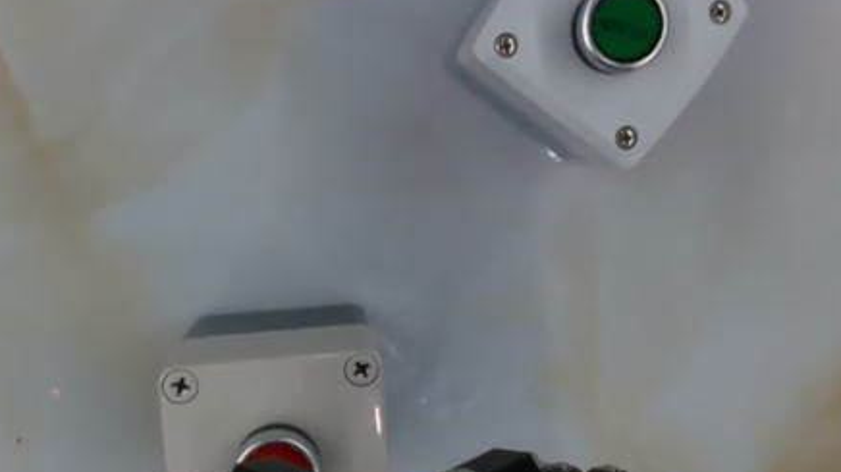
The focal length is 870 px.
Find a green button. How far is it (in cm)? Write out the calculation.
Position in the image: (625, 22)
Edge pixels: (591, 26), (662, 26)
Size in pixels = 662 - 591 = 71 px
Physical size: about 2.4 cm
Distance from the camera = focal length * physical size / size in pixels = 870 * 2.4 / 71 = 29.4 cm
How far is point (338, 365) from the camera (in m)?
0.294
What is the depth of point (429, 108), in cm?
36.9
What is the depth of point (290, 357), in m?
0.293
